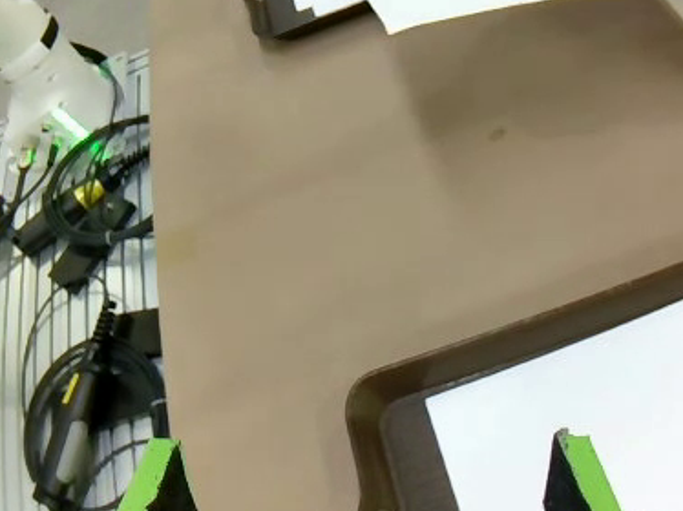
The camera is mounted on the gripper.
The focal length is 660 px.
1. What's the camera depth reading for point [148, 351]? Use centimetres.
76.4 cm.
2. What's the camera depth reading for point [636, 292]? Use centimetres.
46.7 cm.
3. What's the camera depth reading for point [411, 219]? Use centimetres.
58.3 cm.
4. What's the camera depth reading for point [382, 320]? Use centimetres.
54.5 cm.
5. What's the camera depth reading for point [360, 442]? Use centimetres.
47.6 cm.
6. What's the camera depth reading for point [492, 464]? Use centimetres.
45.6 cm.
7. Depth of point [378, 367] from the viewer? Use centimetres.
52.7 cm.
